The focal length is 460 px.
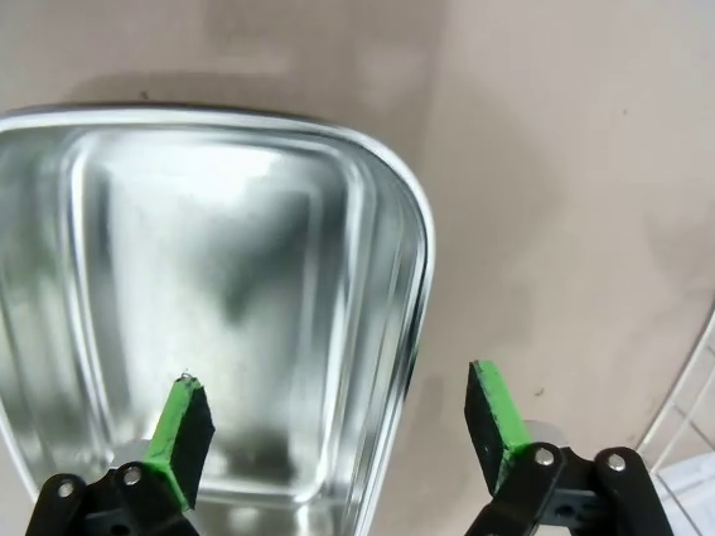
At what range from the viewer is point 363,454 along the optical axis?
19.2 cm

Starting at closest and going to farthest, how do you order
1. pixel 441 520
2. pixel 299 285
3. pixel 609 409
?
pixel 299 285 → pixel 609 409 → pixel 441 520

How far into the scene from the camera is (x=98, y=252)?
0.497 ft

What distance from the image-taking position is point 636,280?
0.561 feet

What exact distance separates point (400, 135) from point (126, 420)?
167 mm

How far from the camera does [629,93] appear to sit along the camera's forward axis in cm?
14.1

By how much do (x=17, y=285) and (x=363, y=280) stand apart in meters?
0.135

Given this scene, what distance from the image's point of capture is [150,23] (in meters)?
0.123

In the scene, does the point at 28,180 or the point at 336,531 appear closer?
the point at 28,180

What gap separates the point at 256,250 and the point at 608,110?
0.448ft

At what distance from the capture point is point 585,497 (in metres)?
0.084

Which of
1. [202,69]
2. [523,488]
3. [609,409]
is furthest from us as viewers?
[609,409]

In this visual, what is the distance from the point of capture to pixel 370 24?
13.0cm

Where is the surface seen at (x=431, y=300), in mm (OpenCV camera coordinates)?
(28, 12, 169)

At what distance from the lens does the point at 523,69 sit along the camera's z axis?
0.137m

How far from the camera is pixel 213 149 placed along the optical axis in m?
0.140

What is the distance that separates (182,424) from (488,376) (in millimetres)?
85

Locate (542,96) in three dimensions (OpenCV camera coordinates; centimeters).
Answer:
(6.3, -5.9, 14.1)

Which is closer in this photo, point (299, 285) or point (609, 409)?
point (299, 285)

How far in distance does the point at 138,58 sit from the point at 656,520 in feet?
0.611

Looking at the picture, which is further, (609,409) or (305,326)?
(609,409)

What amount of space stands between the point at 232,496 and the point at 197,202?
5.78 inches

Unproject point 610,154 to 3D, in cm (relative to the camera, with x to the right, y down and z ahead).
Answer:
(9.4, -4.3, 14.9)
